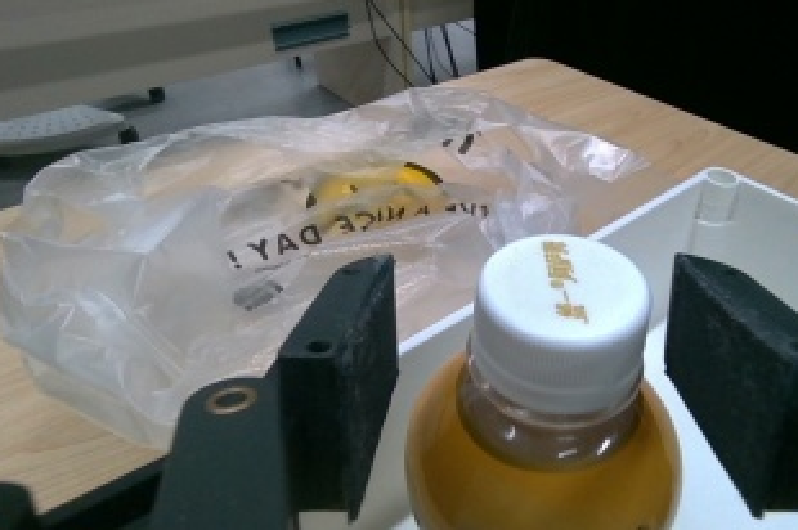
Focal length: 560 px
<question>Tell me the width of the white cap near (562,304) in the real world.</question>
<answer>2.3 cm</answer>
<question>Where along the depth axis is the white cap near (562,304), counting from the camera?</question>
<answer>7.5 cm</answer>
<question>Work out how far the bottle near (544,464) is from the camera's viewpoint.</question>
<answer>8.1 cm</answer>
